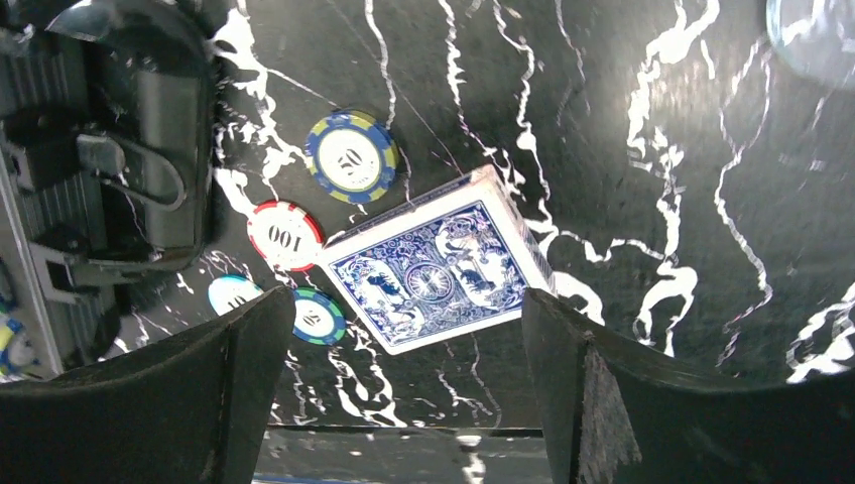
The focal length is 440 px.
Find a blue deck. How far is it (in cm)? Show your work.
Location: (445, 273)
Opposite edges: (404, 203), (465, 333)
Apparent size = sqrt((465 - 404)^2 + (333 - 203)^2) = 144 px
Real size: about 6.8 cm
Distance = focal length * real size / apparent size = 440 * 6.8 / 144 = 20.8 cm
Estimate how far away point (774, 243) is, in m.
0.170
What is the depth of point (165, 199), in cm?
19.4
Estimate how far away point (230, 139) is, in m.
0.198
